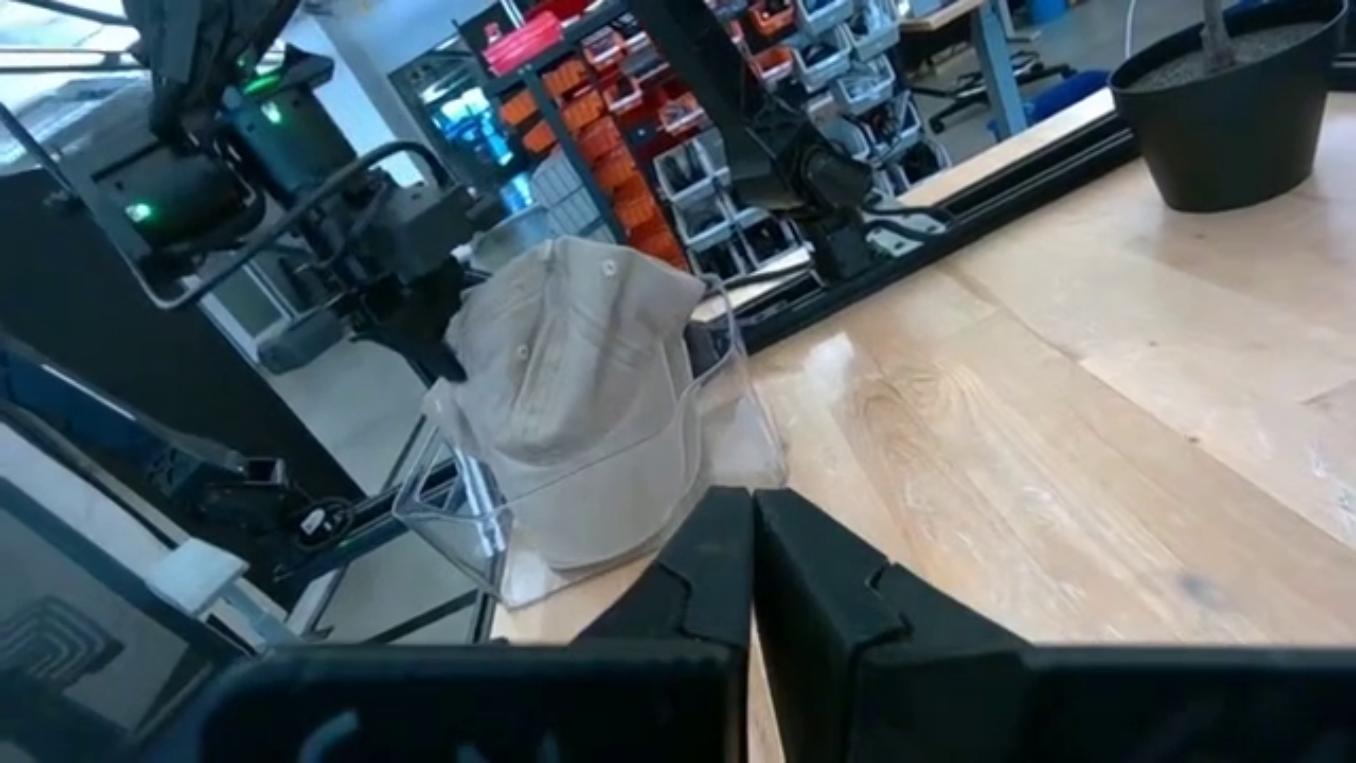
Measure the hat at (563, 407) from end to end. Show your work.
Actual size: about 22.0 cm
Endpoints: (560, 569), (568, 238)
Apparent size = sqrt((568 - 560)^2 + (569 - 238)^2) = 331 px
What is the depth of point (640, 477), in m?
0.43
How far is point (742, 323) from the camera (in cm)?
63.1
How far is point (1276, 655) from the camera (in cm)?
3.5
